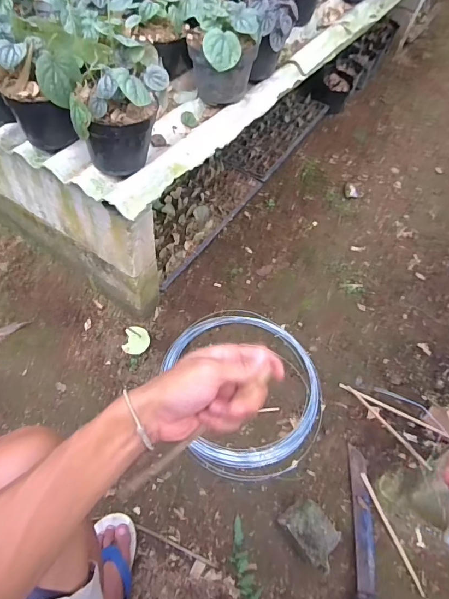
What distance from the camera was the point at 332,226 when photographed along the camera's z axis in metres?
1.236

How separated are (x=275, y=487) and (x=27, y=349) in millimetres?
648

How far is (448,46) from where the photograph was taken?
2055 mm

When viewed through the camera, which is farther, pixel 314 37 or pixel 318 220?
pixel 318 220

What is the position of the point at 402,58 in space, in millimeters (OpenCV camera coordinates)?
(823, -1127, 1894)

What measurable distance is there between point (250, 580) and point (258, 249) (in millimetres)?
793

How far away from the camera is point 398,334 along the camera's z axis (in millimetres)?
1048

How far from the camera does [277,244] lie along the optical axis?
1174 millimetres

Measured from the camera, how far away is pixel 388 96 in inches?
65.48

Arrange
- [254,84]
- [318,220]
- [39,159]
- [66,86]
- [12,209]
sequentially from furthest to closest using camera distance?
[318,220], [12,209], [254,84], [39,159], [66,86]

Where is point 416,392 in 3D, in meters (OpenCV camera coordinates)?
(0.444, 0.218, 0.957)

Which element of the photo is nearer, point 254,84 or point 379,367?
point 254,84

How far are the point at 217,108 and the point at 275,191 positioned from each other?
0.552 metres

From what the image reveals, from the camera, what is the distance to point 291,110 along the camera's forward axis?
149.8cm

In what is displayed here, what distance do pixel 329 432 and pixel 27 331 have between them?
760mm

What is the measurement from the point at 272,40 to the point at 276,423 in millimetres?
783

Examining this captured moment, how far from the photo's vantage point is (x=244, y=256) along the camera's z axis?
1138 millimetres

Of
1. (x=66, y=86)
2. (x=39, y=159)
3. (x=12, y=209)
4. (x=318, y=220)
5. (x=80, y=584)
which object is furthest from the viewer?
(x=318, y=220)

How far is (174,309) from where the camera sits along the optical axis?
3.352 ft

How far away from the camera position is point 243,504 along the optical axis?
2.580 feet

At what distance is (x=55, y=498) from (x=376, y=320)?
3.024ft

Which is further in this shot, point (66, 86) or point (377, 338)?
point (377, 338)

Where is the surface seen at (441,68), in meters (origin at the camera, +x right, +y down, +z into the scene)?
(0.988, -1.062, 1.877)
